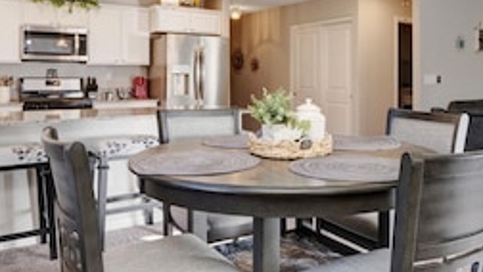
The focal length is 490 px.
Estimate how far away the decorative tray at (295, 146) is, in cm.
181.0
